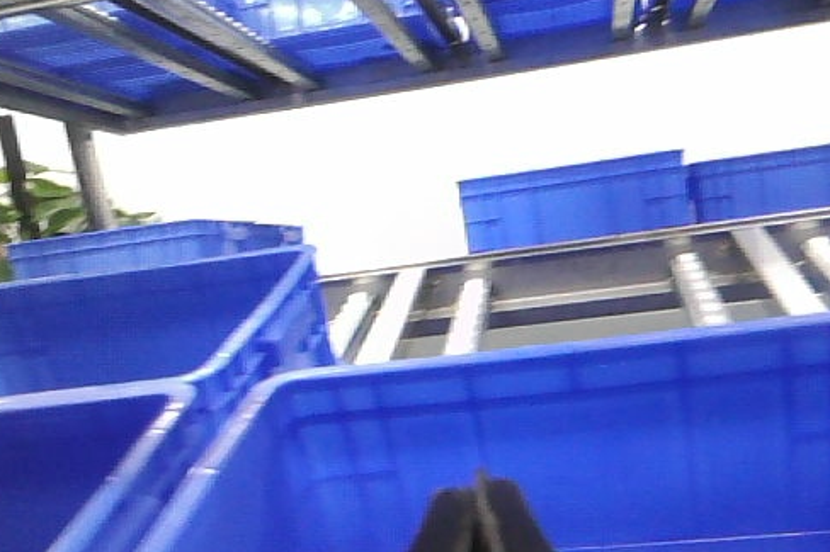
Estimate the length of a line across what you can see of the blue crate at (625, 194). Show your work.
Real span: about 39.6 cm
Edges: (465, 218), (685, 186)
Apparent span = sqrt((685 - 465)^2 + (218 - 186)^2) = 222 px
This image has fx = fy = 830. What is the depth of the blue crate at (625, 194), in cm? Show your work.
Distance from the camera = focal length * real span / apparent span = 830 * 39.6 / 222 = 148.1 cm
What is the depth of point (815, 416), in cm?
53.1
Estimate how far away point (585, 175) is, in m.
1.484
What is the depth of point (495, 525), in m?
0.099
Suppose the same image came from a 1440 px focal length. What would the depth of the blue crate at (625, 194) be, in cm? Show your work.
Distance from the camera = focal length * real span / apparent span = 1440 * 39.6 / 222 = 256.9 cm
